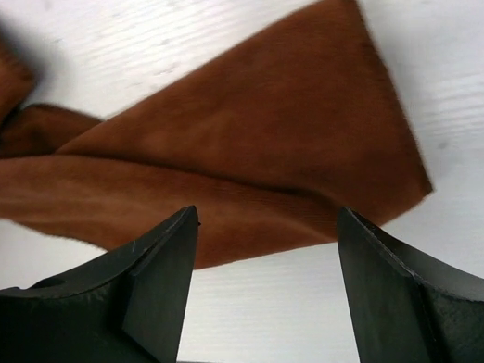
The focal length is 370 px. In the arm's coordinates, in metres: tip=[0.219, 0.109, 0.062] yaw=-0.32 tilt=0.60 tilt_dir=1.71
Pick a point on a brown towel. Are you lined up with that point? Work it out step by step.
Brown towel: at (286, 131)
Spot straight below the gripper: (293, 177)
Gap right in the picture ~ -0.004 m
Gap up in the picture ~ 0.024 m
Picture right, in the arm's axes = (cos(yaw), sin(yaw)) = (cos(-0.32), sin(-0.32)) = (0.949, -0.315)
Picture up, in the arm's axes = (-sin(yaw), cos(yaw)) = (0.315, 0.949)
Move = gap right * picture right + gap up * picture up = -0.004 * (0.949, -0.315) + 0.024 * (0.315, 0.949) = (0.004, 0.024) m
New position = tip + move = (0.219, 0.109) + (0.004, 0.024) = (0.223, 0.133) m
Length of the move = sqrt(0.004**2 + 0.024**2) = 0.024 m
Lined up (within 0.02 m)? 0.024 >= 0.02, so no
